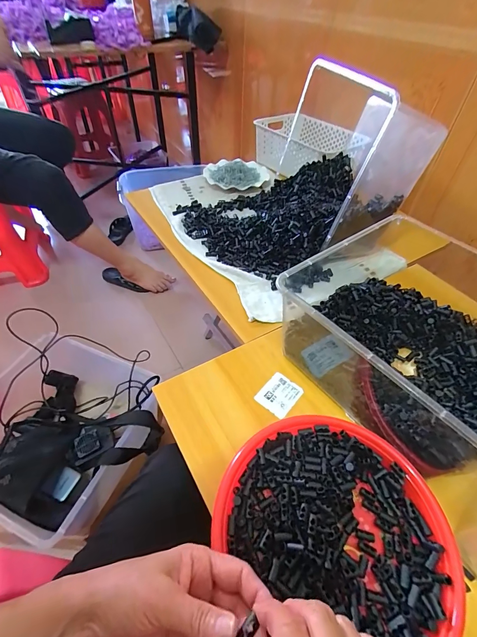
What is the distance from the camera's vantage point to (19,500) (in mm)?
533

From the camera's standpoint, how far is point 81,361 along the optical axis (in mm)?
675

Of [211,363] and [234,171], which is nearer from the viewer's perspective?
[211,363]

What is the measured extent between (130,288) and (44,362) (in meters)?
0.649

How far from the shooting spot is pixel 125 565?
237 mm

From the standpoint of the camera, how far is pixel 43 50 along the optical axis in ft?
3.202

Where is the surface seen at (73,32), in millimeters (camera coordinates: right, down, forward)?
(-541, -937, 1011)

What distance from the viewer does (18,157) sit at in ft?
2.887

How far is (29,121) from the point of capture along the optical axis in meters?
0.966

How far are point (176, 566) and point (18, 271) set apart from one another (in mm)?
1301

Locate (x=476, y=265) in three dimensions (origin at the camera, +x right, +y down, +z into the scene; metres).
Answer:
(0.613, -0.138, 0.796)

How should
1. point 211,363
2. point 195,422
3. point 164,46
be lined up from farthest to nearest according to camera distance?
point 164,46, point 211,363, point 195,422

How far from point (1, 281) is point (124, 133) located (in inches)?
63.59

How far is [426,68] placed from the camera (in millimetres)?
683

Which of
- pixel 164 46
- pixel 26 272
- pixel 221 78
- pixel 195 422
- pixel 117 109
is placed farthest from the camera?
pixel 117 109

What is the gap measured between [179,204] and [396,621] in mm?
798

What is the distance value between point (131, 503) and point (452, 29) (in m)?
1.280

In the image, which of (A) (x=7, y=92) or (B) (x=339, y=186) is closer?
(B) (x=339, y=186)

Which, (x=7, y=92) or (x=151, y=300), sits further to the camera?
(x=7, y=92)

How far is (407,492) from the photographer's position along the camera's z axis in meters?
0.350

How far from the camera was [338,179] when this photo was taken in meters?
0.717

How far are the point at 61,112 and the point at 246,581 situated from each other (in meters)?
2.029

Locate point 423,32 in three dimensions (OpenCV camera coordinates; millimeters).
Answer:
(488, -755, 815)
